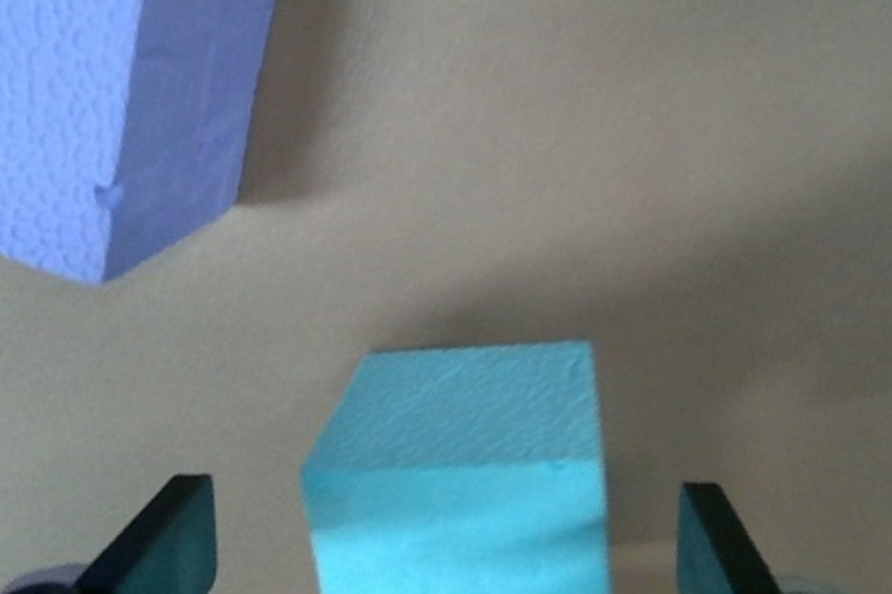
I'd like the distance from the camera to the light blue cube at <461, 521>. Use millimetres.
151
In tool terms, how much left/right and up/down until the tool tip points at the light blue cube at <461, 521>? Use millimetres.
3 to the right / 6 up
